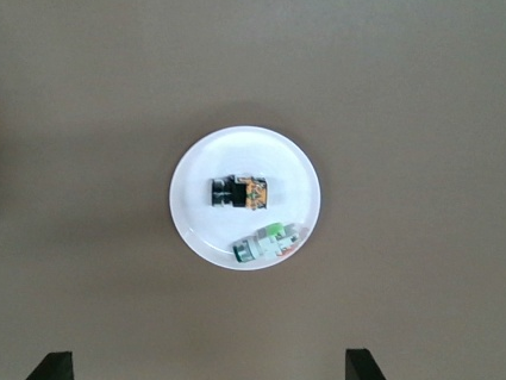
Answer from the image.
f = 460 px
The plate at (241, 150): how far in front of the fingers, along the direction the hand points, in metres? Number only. 0.403
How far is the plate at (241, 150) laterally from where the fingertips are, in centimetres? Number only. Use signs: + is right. 1.6
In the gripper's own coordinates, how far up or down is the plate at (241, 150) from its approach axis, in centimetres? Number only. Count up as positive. 6.2
